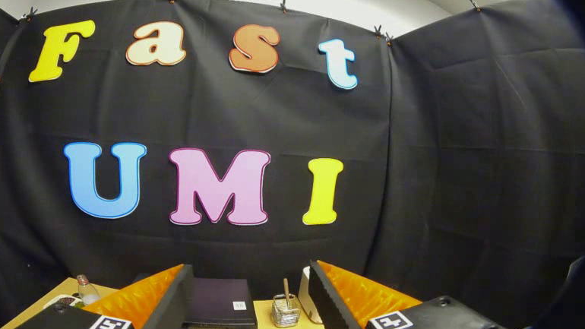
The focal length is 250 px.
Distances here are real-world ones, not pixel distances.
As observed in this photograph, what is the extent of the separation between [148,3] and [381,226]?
1619mm

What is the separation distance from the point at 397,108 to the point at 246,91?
766mm

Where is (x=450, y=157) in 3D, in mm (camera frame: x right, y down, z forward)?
(686, -30, 920)

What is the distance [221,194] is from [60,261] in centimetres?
76.4

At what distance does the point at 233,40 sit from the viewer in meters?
0.908

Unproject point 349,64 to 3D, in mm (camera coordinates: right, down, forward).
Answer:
(297, -557, 1125)

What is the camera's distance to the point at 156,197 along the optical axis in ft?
2.493

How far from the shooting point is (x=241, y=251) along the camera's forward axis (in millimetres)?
862

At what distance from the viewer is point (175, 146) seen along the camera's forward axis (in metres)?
0.798

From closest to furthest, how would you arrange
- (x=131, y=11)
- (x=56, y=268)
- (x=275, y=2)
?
(x=56, y=268), (x=131, y=11), (x=275, y=2)

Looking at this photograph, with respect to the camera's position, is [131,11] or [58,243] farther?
[131,11]

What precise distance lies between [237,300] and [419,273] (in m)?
0.846

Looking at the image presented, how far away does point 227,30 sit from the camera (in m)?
0.898

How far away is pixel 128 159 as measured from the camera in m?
0.724

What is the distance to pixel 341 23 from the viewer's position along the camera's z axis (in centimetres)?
115.9

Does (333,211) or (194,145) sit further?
(333,211)

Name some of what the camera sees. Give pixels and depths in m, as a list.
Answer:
- black toaster oven (216, 326): 0.395 m

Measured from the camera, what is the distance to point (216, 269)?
0.826 metres
